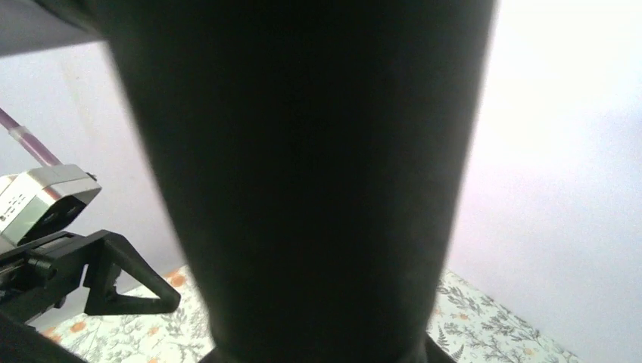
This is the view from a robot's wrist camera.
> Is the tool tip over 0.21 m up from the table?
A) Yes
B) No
A
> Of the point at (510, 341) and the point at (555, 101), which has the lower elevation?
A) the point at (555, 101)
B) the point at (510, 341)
B
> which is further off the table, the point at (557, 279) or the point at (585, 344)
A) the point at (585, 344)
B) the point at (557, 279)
B
